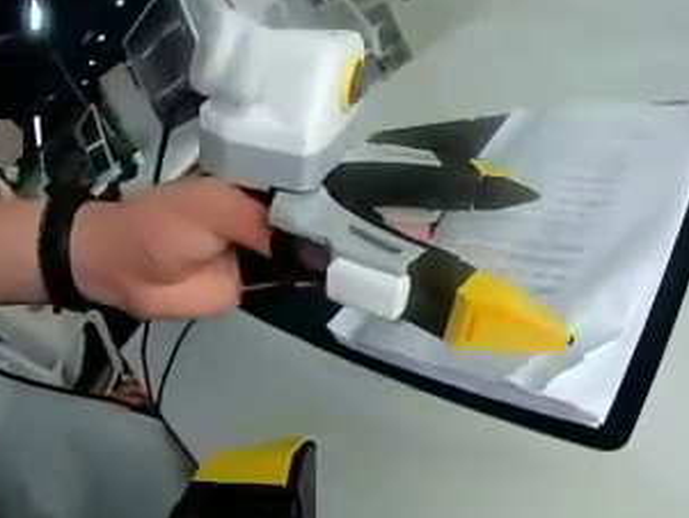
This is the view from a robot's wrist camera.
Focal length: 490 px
Please compute the straight-line distance between the surface at [397, 1] and the folder at [653, 301].
Options: 1130.8 centimeters | 308.8 centimeters | 161.4 centimeters | 590.9 centimeters
308.8 centimeters
Please compute the straight-line distance between the surface at [577, 51] and the surface at [571, 200].
Options: 36.0 centimeters | 19.0 centimeters
36.0 centimeters
Please compute the straight-line distance between the surface at [442, 228] and the surface at [351, 44].
Options: 39.1 centimeters | 139.8 centimeters | 20.7 centimeters | 73.9 centimeters
20.7 centimeters
Please compute the straight-line distance between the surface at [374, 399] and the surface at [548, 381].
Options: 38.6 centimeters | 12.2 centimeters | 68.7 centimeters | 21.7 centimeters
12.2 centimeters
Could you estimate how far the folder at [653, 301] is from the camera?
Options: 21.7 centimeters | 11.1 centimeters
21.7 centimeters
Depth reading at the surface at [577, 51]?
Options: 54.4 centimeters | 27.4 centimeters
54.4 centimeters
Does the camera see the surface at [548, 381] from a shorter distance than the surface at [571, 200]?
Options: Yes | No
Yes
What's the depth of the surface at [351, 44] in this frame?
Options: 20.1 centimeters | 12.9 centimeters
20.1 centimeters
